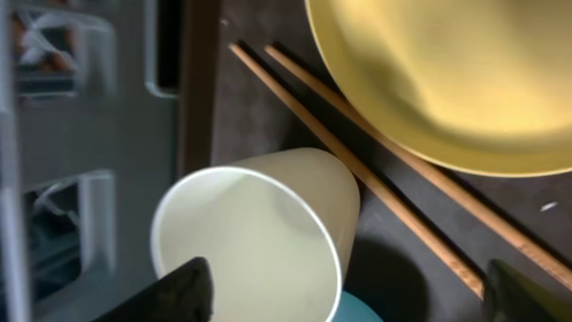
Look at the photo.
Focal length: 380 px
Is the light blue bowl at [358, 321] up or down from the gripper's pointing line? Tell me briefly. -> Go down.
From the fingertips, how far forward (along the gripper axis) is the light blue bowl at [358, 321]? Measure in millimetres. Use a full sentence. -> To be level with the light blue bowl at [358, 321], the gripper must still advance 68 mm.
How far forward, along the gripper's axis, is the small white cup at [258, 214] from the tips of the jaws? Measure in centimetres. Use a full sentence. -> Along where the gripper points, the separation between its tips and the small white cup at [258, 214] is 9.8 cm.
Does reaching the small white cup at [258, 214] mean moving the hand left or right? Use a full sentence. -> The small white cup at [258, 214] is positioned to the gripper's left.
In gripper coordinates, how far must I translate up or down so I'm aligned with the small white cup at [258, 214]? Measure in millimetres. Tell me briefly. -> Move the gripper 42 mm down.
